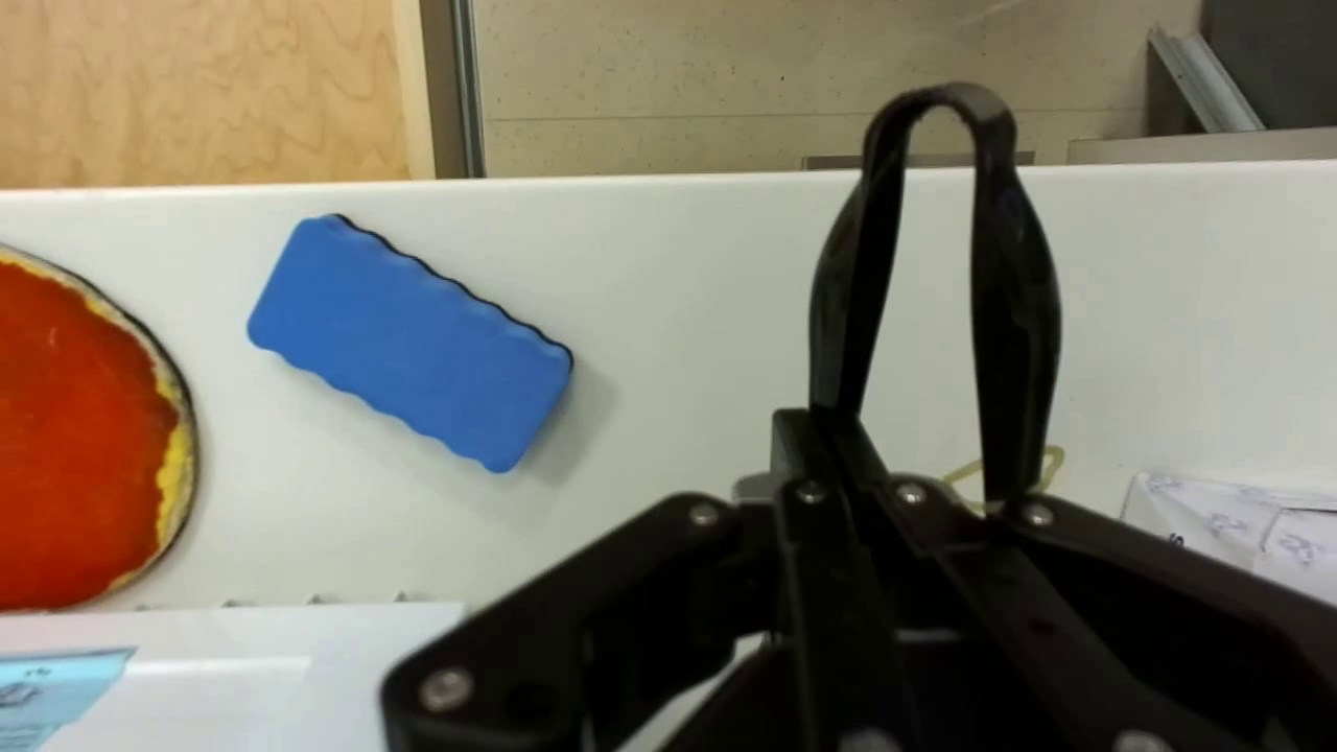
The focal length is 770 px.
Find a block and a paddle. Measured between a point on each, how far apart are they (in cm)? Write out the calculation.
Block: at (412, 339), depth ≈ 27.4 cm
Paddle: at (78, 439), depth ≈ 28.9 cm
Difference in the image plane ≈ 13.6 cm
Depth difference = 28.9 - 27.4 = 1.5 cm
Total distance = √(difference in the image plane² + depth difference²) = √(13.6² + 1.5²) = 13.7 cm
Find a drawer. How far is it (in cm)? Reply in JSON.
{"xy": [210, 93], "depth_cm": 41.7}
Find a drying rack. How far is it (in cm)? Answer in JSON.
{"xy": [302, 701], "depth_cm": 23.2}
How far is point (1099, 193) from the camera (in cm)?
28.8
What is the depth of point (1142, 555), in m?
0.109
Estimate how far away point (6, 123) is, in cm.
41.9
